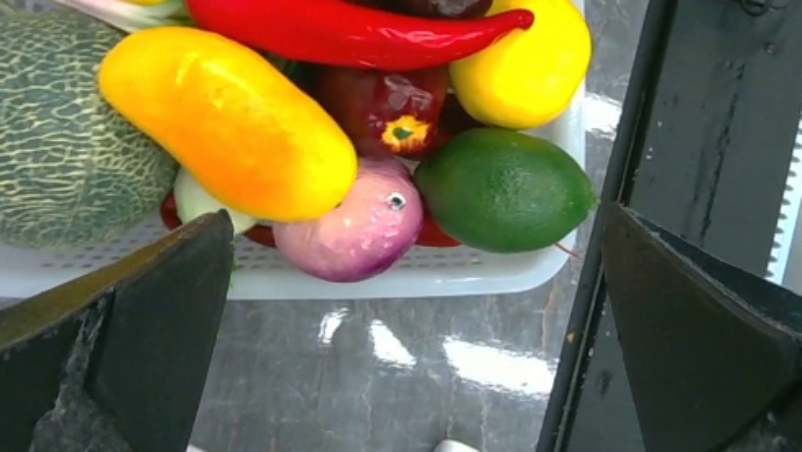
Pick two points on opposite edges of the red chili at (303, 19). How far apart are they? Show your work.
True span ≈ 13.6 cm
Opposite edges: (186, 2), (485, 46)
Apparent span = √((485 − 186)² + (46 − 2)²) = 302 px
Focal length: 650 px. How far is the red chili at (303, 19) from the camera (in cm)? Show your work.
Depth = focal length × true span ÷ apparent span = 650 × 13.6 ÷ 302 = 29.3 cm
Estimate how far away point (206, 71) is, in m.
0.27
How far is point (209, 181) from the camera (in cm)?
28.3
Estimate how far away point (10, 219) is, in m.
0.28
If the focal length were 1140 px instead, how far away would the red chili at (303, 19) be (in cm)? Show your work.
Depth = focal length × true span ÷ apparent span = 1140 × 13.6 ÷ 302 = 51.3 cm
